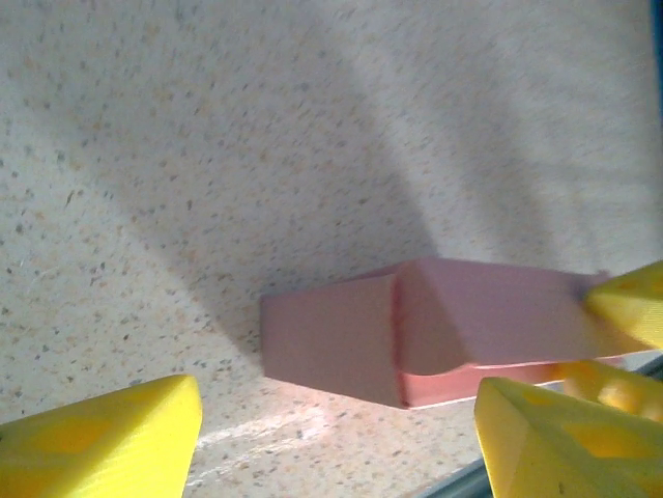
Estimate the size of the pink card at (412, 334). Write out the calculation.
Actual size ≈ 14.9 cm
Opposite edges: (263, 364), (580, 301)
Apparent size = √((580 - 263)² + (364 - 301)²) = 323 px
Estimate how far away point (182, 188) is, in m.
0.190
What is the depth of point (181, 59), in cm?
19.3
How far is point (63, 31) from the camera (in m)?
0.167
